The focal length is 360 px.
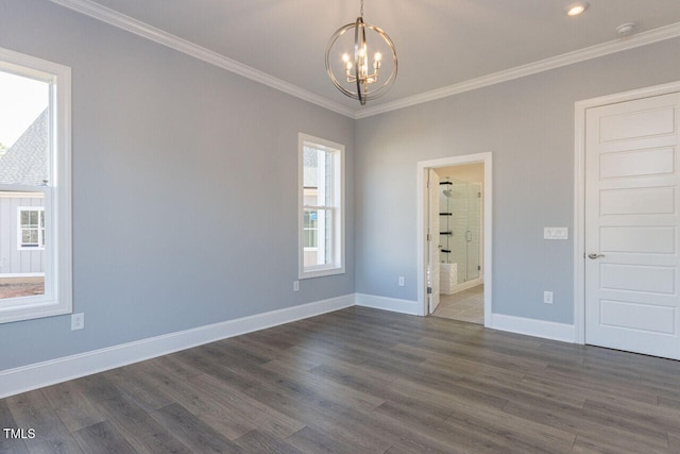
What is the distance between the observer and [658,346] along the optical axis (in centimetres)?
323

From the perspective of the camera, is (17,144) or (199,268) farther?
(199,268)

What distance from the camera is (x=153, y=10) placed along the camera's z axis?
9.37 ft

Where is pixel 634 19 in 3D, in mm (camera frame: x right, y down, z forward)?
(2432, -1709, 2947)

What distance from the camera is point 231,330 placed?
150 inches

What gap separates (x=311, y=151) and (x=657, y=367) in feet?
14.0

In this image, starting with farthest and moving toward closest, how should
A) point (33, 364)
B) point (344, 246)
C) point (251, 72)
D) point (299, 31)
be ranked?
point (344, 246), point (251, 72), point (299, 31), point (33, 364)

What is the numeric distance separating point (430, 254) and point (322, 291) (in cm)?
156

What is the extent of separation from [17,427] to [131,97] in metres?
2.50

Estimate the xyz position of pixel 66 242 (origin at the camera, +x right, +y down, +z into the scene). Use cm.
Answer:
(-207, 12, 271)

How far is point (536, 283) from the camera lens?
386 cm

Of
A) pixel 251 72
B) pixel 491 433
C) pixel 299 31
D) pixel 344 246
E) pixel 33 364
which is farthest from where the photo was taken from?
pixel 344 246

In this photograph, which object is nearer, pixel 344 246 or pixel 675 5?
pixel 675 5

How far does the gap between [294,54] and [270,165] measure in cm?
123

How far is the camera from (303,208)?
464 cm

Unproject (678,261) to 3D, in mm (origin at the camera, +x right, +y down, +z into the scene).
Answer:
(2954, 297, 3119)

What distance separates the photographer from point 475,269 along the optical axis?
7.34 m

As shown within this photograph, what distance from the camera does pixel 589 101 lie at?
3.53 metres

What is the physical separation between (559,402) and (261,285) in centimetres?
298

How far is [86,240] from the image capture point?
283 centimetres

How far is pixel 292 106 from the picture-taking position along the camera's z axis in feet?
14.7

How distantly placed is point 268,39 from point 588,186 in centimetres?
341

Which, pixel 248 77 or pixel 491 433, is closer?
pixel 491 433
